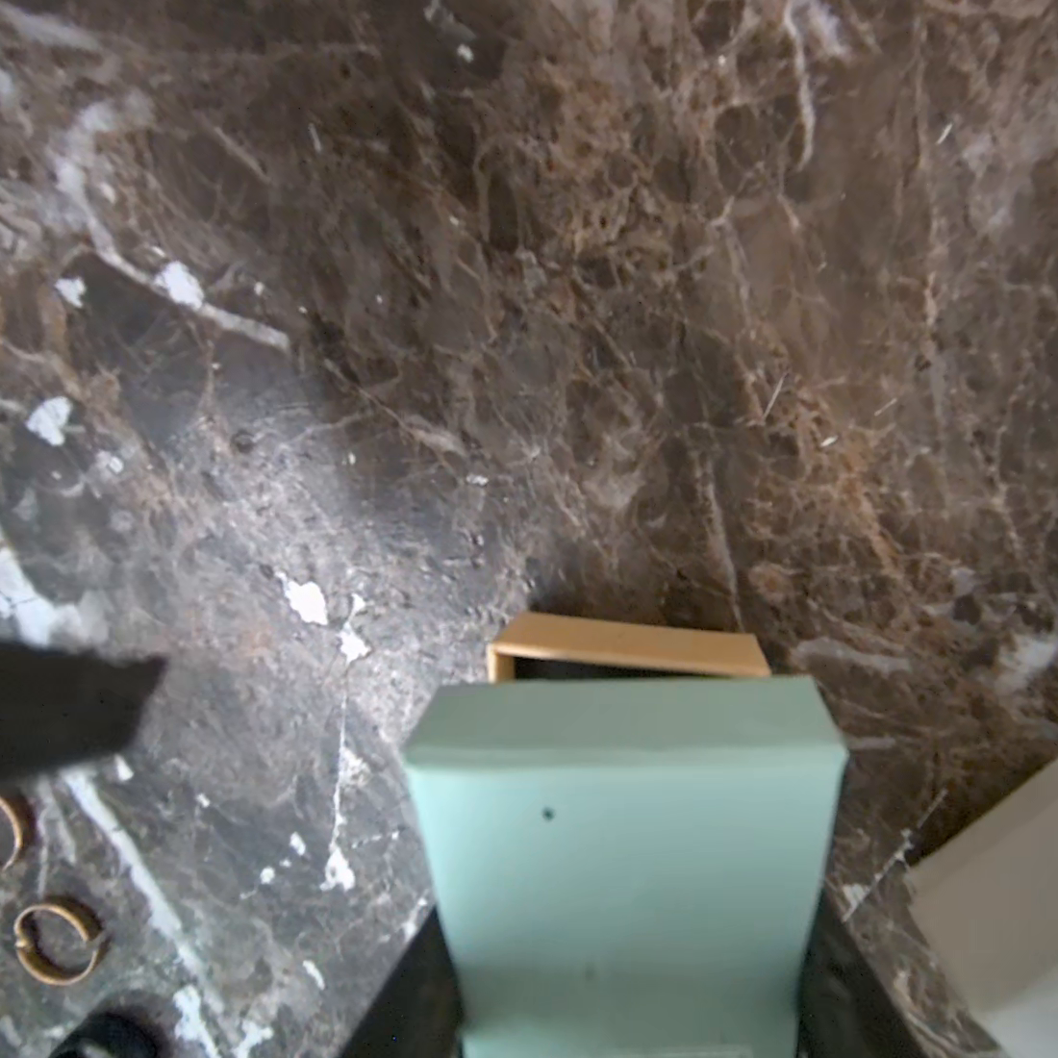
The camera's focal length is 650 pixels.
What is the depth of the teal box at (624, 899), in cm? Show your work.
True size ~ 4.4 cm
Edges: (438, 901), (819, 898)
Size in pixels = sqrt((819 - 438)**2 + (901 - 898)**2) = 381 px
Depth = focal length * true size / size in pixels = 650 * 4.4 / 381 = 7.5 cm
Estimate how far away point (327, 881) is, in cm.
14.4
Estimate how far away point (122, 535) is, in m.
0.136
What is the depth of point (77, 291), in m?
0.130
